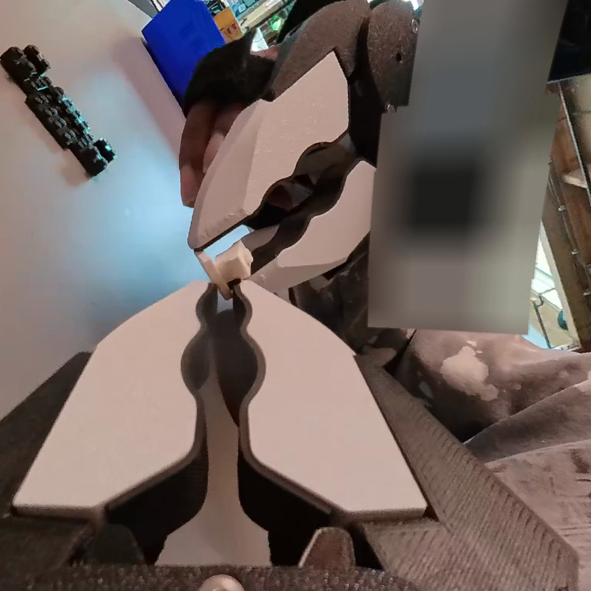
**Question:** Check whether the distance from the camera to the black lego assembly @ (57, 111) is below 10 centimeters.
**Answer:** nope

**Question:** Between the blue box @ (183, 33) and point (357, 496), which is at greater depth?
**Answer:** the blue box @ (183, 33)

**Question:** What's the z-distance of point (19, 126) from the camera? Roughly is fine.
**Answer:** approximately 21 centimeters

